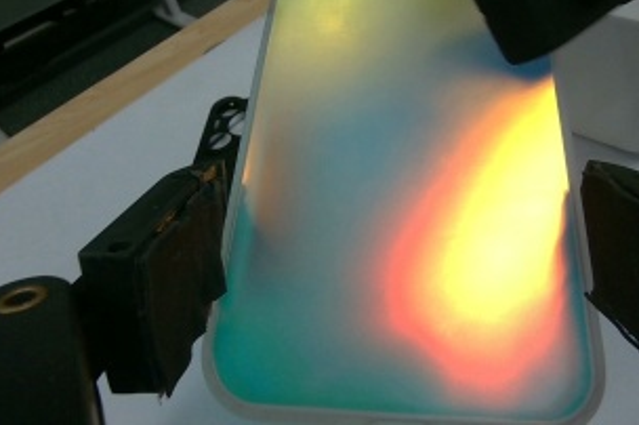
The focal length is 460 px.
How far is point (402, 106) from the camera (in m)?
0.101
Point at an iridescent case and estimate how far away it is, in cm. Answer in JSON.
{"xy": [404, 314], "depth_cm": 8.2}
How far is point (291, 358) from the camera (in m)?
0.080
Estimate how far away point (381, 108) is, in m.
0.101
